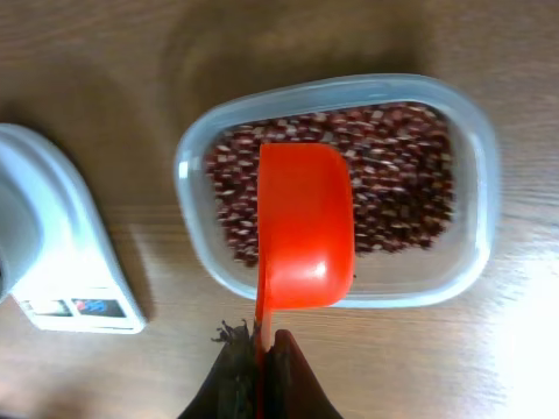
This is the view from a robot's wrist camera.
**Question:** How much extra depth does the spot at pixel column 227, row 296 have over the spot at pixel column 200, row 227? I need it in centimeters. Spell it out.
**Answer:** Eleven centimetres.

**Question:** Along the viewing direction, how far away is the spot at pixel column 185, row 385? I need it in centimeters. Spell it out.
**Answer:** Forty-one centimetres.

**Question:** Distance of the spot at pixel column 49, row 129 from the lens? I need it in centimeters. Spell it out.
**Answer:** Thirty-two centimetres.

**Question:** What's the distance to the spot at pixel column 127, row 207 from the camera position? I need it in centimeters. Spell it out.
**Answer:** Thirty-three centimetres.

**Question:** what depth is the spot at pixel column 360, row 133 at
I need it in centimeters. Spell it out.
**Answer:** Twenty-one centimetres.

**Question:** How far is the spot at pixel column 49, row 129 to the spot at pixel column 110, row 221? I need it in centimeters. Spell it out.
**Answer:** Ten centimetres.

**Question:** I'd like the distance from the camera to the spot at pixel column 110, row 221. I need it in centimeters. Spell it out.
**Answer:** Thirty-four centimetres.

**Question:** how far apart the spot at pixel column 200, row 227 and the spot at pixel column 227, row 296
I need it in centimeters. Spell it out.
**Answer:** Thirteen centimetres.

